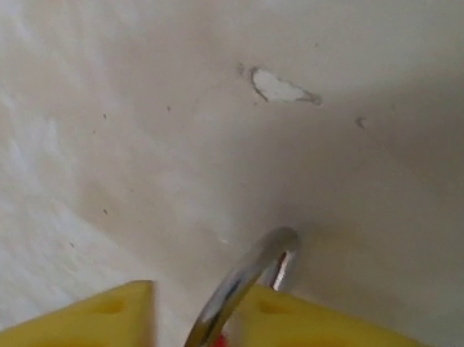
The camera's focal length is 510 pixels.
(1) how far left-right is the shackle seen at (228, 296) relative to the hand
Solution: right 0.6 cm
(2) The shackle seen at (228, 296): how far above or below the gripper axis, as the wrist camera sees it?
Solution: up 0.8 cm
